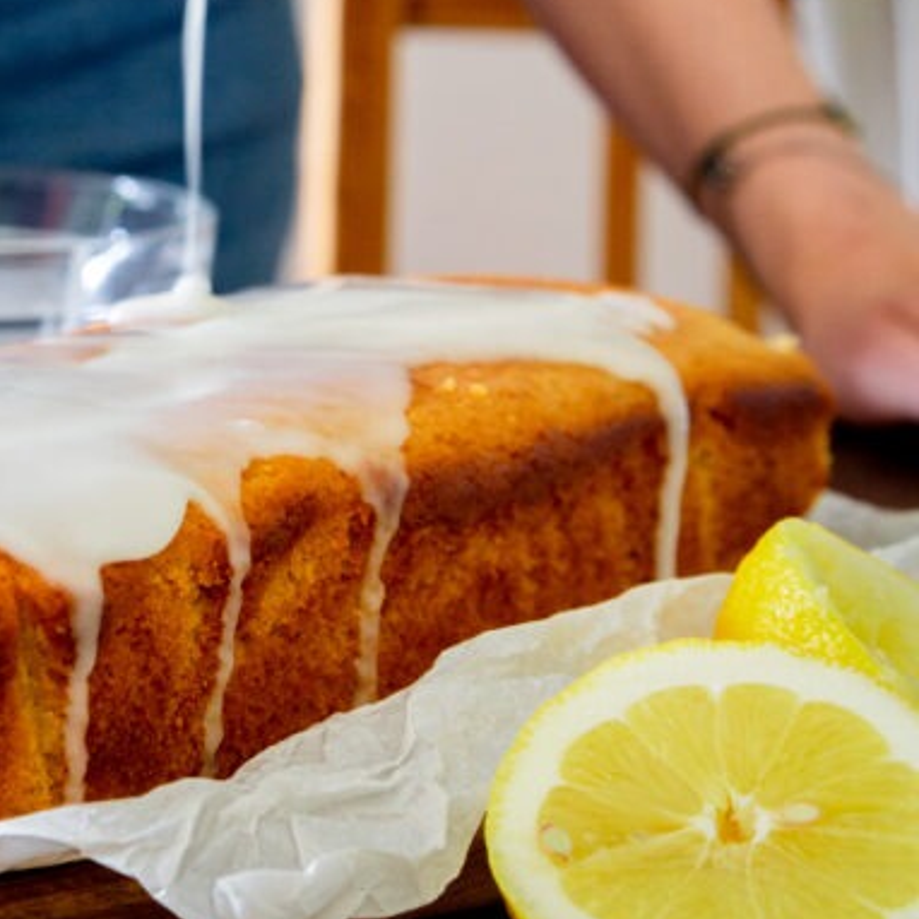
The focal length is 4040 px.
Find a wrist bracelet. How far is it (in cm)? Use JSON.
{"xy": [737, 135], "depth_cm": 108.1}
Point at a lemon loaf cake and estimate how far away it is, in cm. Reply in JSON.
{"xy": [143, 537], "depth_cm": 72.7}
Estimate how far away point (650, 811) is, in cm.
67.3
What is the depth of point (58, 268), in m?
0.972
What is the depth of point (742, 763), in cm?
67.6
